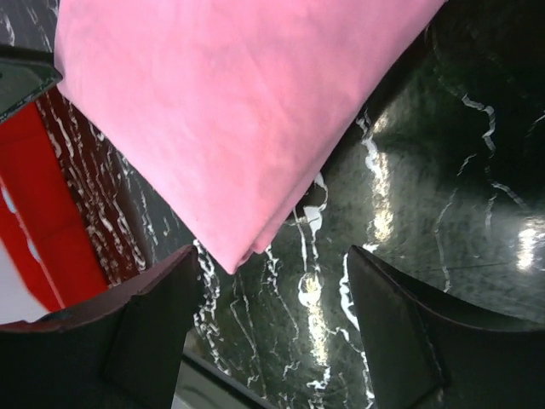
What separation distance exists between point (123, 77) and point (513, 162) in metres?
0.226

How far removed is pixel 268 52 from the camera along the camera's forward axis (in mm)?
156

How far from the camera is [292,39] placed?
0.486 feet

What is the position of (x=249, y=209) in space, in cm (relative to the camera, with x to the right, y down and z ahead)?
(-1.5, 0.1, 19.3)

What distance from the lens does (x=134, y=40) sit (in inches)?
8.02

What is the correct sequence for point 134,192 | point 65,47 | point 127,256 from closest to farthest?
point 65,47
point 134,192
point 127,256

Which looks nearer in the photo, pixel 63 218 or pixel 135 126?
pixel 135 126

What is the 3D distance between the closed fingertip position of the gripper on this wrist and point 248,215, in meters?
0.050

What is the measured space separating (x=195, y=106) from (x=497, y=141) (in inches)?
5.99

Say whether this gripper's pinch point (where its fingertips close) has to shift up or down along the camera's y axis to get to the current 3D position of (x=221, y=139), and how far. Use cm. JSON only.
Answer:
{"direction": "up", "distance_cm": 5.8}

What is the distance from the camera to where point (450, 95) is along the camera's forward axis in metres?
0.147

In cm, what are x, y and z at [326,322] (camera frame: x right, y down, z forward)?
(4.0, 9.0, 26.2)

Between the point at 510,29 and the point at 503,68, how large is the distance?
14 mm

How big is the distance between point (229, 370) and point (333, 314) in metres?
0.226

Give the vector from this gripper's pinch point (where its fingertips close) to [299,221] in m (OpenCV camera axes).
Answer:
(0.018, -0.010, 0.086)

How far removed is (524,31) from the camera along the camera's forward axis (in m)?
0.124

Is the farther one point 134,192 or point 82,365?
point 134,192

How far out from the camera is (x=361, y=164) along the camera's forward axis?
18.8cm

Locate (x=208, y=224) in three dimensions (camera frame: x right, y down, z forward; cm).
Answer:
(-4.3, 1.0, 21.2)

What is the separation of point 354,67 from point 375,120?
1.59 inches

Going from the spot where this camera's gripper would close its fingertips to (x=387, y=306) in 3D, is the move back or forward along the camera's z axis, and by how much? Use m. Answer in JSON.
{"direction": "back", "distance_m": 0.051}

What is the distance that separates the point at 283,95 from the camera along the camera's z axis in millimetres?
159

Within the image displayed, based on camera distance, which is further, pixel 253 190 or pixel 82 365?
pixel 253 190

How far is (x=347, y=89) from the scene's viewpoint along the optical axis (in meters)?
0.144

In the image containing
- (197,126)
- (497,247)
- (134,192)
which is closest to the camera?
(497,247)

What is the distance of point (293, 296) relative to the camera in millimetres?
275

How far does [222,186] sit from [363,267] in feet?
0.338
